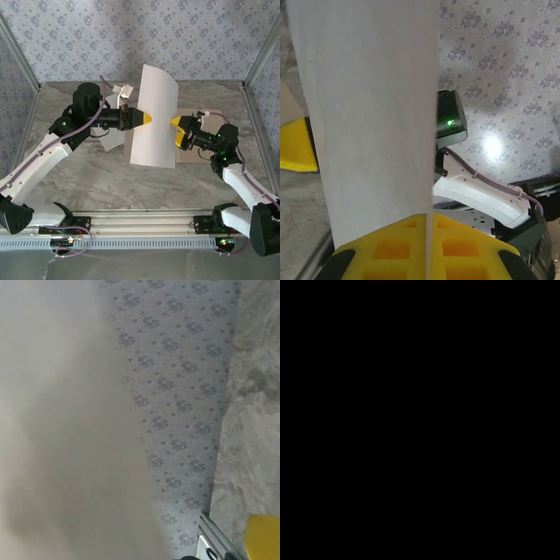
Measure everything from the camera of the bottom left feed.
Operator: I'm wondering how far the spot at pixel column 174, row 429 is from the spot at pixel column 125, row 317.
A: 17.2 centimeters
B: 8.2 centimeters
C: 3.9 centimeters
D: 36.2 centimeters
Robot: D
Operator: The spot at pixel column 274, row 517 and the spot at pixel column 198, row 451: which of them is farther from the lens?
A: the spot at pixel column 274, row 517
B: the spot at pixel column 198, row 451
Robot: B
Operator: How distant is the spot at pixel column 192, row 532 from the spot at pixel column 198, row 451?
A: 43.5 centimeters
B: 25.0 centimeters
Robot: B
Operator: Estimate how far from the lens the spot at pixel column 237, row 461 is.
A: 64.1 centimeters
B: 31.5 centimeters
C: 15.5 centimeters
Robot: A
Operator: Could you estimate how far the spot at pixel column 192, row 532 is from the camera?
A: 82.7 centimeters
B: 161.9 centimeters
Robot: A
Operator: Say the depth of the spot at pixel column 210, row 352.
A: 49.9 centimeters
B: 220.3 centimeters
C: 134.3 centimeters
D: 81.9 centimeters
Robot: D
Operator: Estimate depth: the spot at pixel column 174, row 429.
A: 81.6 centimeters
B: 37.8 centimeters
Robot: A
